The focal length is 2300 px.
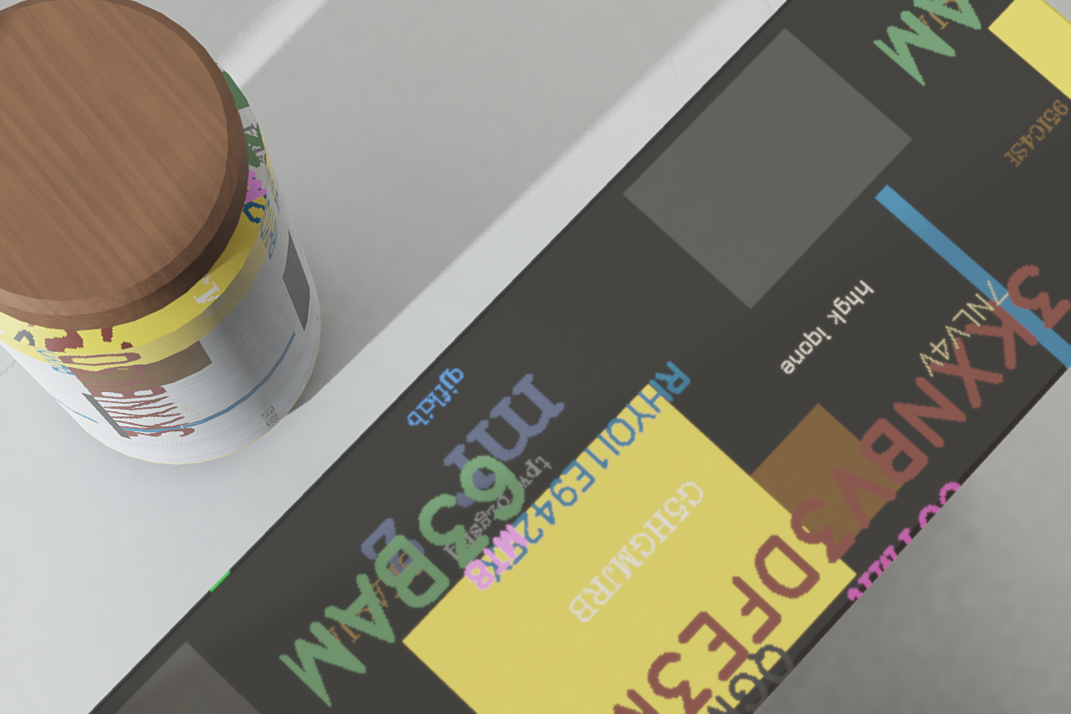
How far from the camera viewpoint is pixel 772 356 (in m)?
0.300

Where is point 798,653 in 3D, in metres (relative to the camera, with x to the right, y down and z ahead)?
(0.033, 0.038, 0.292)

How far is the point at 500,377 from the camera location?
0.983 feet

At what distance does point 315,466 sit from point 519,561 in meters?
0.224

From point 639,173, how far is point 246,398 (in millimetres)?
184

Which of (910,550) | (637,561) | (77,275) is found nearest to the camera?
(637,561)

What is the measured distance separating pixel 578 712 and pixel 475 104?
0.264 m

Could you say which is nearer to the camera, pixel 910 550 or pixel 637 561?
pixel 637 561

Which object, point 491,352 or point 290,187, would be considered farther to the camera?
point 290,187

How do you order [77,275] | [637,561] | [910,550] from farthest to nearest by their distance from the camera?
[910,550]
[77,275]
[637,561]

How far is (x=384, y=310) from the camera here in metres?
0.521

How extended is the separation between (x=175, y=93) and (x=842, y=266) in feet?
0.451

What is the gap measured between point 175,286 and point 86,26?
1.86 inches

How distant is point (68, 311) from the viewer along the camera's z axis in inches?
15.06

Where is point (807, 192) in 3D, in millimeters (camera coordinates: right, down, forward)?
(36, -22, 305)

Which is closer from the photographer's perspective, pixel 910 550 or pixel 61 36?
pixel 61 36

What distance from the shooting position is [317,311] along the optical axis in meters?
0.507

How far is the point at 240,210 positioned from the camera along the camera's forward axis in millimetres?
397

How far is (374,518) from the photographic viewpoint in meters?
0.295

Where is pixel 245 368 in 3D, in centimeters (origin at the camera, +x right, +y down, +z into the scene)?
(-5.7, 0.2, 45.3)

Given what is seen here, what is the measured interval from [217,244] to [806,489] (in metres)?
0.135

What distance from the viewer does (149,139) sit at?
388 mm

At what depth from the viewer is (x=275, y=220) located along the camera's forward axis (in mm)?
422
